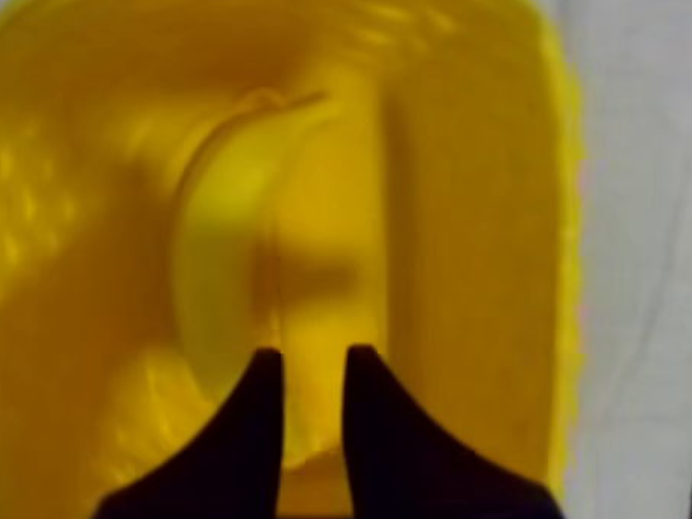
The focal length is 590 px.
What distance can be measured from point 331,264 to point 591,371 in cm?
14.5

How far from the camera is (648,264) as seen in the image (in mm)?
272

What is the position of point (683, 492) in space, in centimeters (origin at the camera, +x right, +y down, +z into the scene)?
(19.8, 13.4, 27.9)

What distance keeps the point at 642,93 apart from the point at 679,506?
23.1 centimetres

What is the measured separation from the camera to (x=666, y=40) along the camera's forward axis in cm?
26.3

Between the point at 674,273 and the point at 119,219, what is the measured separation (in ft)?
0.899

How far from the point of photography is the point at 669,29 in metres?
0.263

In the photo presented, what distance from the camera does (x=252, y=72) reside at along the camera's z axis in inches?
9.00

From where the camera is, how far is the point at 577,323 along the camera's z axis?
27.2cm

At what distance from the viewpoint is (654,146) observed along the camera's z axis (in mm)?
267

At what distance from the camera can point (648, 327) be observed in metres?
0.274

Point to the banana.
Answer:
(226, 254)

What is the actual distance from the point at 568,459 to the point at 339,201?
0.585 ft

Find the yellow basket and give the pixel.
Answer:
(23, 269)

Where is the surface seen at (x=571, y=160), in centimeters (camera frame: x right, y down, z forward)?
(10.9, -4.8, 26.6)

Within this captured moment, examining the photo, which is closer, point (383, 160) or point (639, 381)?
point (383, 160)

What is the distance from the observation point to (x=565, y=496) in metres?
0.278
